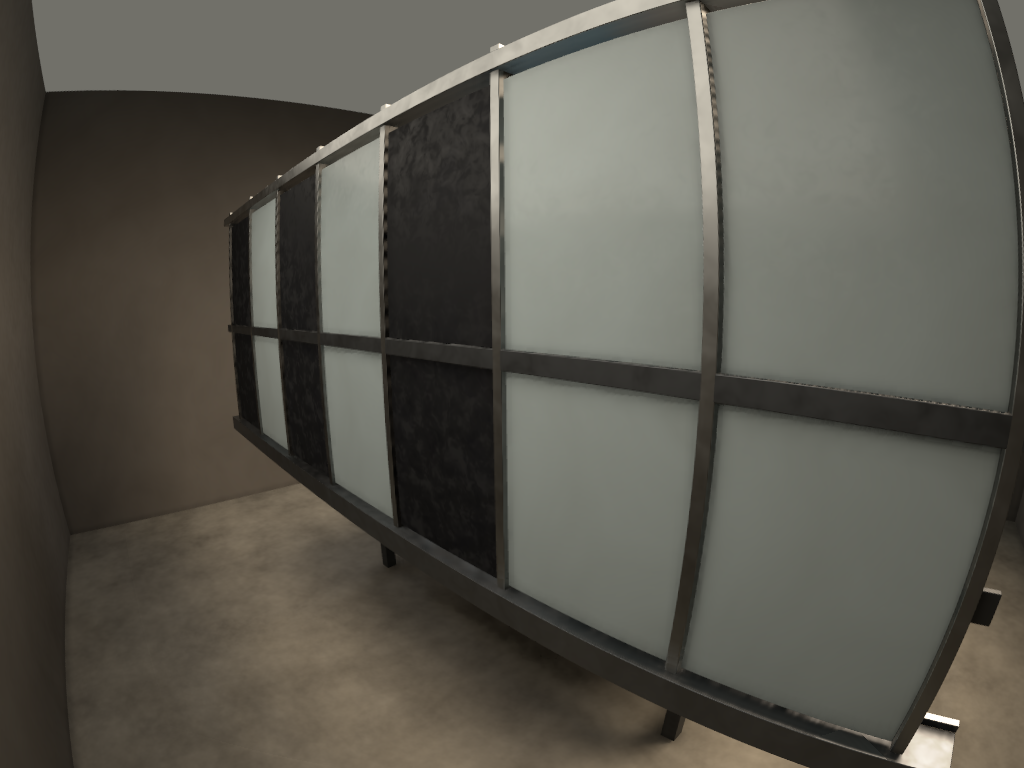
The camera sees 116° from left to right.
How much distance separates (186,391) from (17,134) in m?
2.066

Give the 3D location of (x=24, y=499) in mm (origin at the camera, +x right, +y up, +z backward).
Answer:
(-2231, -529, -1501)

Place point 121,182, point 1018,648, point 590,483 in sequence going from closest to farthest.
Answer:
1. point 590,483
2. point 1018,648
3. point 121,182

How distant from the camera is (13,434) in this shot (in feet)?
4.949

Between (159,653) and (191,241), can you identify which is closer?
(159,653)

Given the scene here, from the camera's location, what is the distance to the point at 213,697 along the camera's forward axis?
1434mm

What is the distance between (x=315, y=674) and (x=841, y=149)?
220.6 centimetres

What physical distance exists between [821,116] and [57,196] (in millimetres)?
3799

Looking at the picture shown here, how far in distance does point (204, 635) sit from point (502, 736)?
1.406 metres

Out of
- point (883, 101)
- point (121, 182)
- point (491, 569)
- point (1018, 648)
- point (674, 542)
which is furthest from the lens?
point (121, 182)

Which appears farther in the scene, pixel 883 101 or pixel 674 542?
pixel 674 542

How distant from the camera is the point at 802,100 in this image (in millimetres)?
488

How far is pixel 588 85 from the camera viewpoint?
71.0 centimetres

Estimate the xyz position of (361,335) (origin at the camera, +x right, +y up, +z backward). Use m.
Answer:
(-0.407, 0.131, -1.321)

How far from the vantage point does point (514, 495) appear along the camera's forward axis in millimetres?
964

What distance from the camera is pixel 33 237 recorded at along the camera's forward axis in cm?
208.2

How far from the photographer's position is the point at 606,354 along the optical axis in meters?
0.769

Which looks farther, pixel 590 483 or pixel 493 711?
pixel 493 711

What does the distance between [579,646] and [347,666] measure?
1.357 meters

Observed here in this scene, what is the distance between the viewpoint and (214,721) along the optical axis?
4.314ft

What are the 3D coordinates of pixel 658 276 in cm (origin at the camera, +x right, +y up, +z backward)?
(20.8, 15.2, -68.5)

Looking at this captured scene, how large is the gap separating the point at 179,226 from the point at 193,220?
111mm

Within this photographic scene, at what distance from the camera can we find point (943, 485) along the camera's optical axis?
1.414ft
